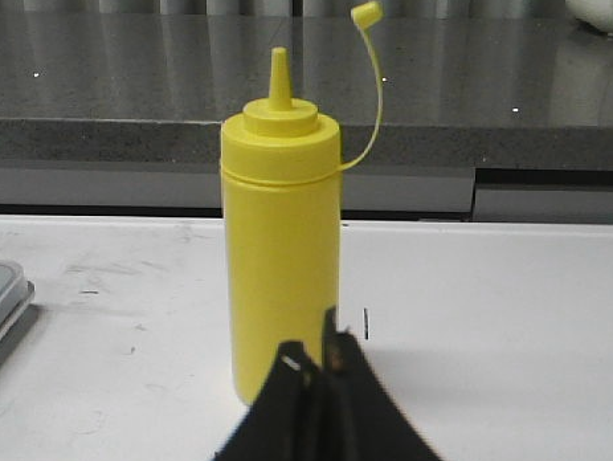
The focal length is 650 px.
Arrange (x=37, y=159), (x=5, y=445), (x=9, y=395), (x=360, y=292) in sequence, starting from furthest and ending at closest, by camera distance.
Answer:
1. (x=37, y=159)
2. (x=360, y=292)
3. (x=9, y=395)
4. (x=5, y=445)

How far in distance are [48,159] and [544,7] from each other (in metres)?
0.88

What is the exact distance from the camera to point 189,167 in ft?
1.96

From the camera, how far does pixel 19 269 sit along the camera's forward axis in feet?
1.47

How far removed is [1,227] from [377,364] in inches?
14.78

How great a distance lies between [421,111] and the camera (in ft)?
1.96

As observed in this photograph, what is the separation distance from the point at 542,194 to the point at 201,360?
0.35m

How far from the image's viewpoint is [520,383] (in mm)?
402

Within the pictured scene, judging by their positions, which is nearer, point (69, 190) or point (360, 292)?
point (360, 292)

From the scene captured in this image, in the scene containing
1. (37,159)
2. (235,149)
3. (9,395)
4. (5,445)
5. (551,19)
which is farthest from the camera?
(551,19)

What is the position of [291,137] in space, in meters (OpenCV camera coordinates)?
(-0.007, -0.045, 0.315)

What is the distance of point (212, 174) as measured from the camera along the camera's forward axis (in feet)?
1.96

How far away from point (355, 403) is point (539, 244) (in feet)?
1.69

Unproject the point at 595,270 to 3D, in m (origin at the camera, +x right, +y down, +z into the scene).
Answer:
(0.230, 0.032, 0.523)

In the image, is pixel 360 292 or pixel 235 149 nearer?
pixel 235 149

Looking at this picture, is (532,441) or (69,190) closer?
(532,441)

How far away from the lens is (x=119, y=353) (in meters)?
0.43

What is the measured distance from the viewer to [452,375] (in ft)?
1.34

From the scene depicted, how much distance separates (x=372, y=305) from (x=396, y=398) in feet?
0.33

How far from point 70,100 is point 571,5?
2.496 ft

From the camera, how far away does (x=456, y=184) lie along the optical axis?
0.59m

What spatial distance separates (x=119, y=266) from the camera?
529mm

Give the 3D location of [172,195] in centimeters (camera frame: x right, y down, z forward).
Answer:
(-12.6, -3.3, 61.1)
